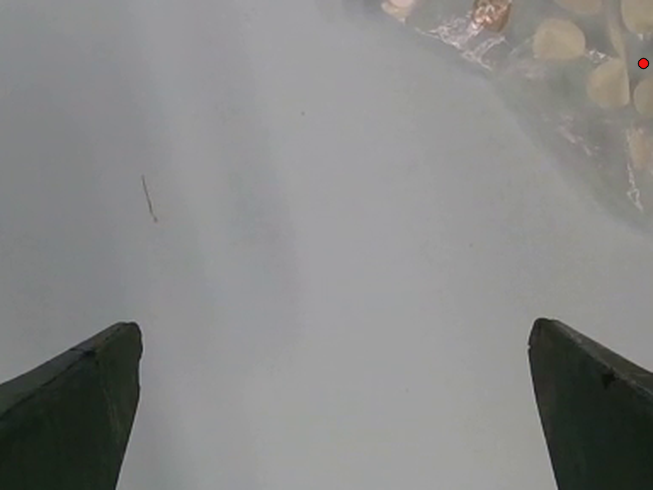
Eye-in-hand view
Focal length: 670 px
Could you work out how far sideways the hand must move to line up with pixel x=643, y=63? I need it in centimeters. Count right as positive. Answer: 19
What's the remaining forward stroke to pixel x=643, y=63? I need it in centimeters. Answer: 26
